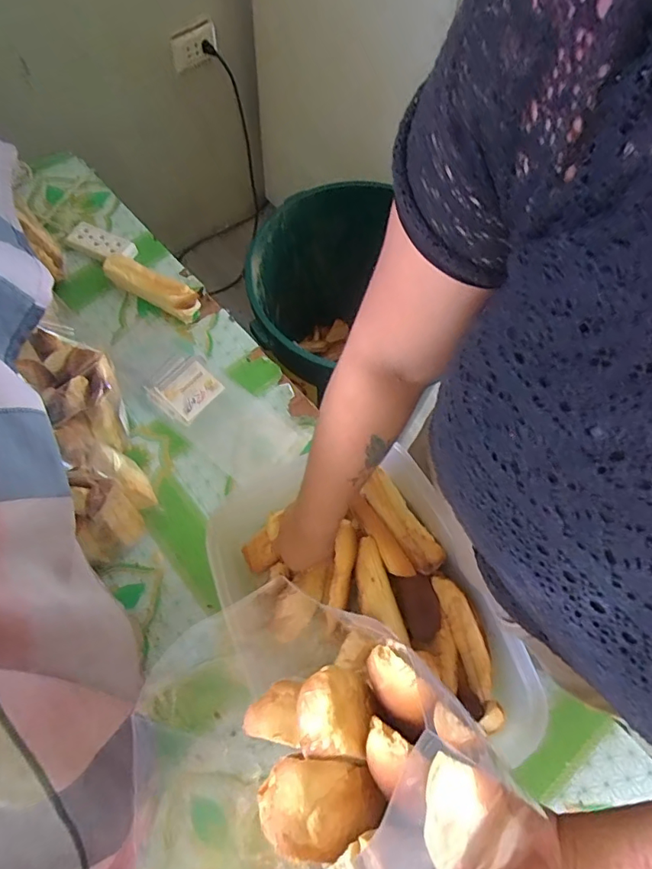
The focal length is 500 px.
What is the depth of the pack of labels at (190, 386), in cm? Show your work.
Endpoints: (162, 411), (208, 369)
Actual span ≈ 8.8 cm
Span in pixels = √((208 - 162)² + (411 - 369)²) = 62 px
Depth = focal length · actual span / span in pixels = 500 · 8.8 / 62 = 71.0 cm
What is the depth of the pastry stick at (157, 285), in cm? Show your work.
Endpoints: (104, 260), (199, 311)
Actual span ≈ 15.9 cm
Span in pixels = √((199 - 104)² + (311 - 260)²) = 108 px
Depth = focal length · actual span / span in pixels = 500 · 15.9 / 108 = 73.6 cm
